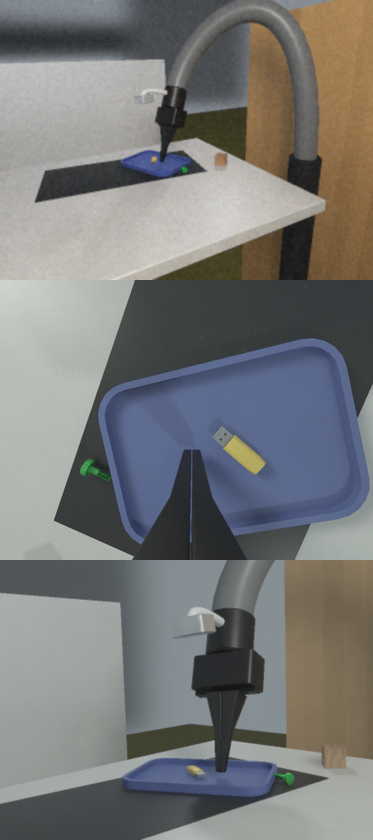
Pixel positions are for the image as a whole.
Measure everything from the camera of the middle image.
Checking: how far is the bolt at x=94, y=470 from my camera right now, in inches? about 7.5 inches
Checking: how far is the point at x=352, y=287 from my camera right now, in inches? about 6.8 inches
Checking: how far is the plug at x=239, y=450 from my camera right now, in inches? about 6.9 inches
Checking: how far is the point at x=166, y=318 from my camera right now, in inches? about 7.4 inches
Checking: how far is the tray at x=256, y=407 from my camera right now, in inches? about 7.1 inches
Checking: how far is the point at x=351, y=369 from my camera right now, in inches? about 6.9 inches
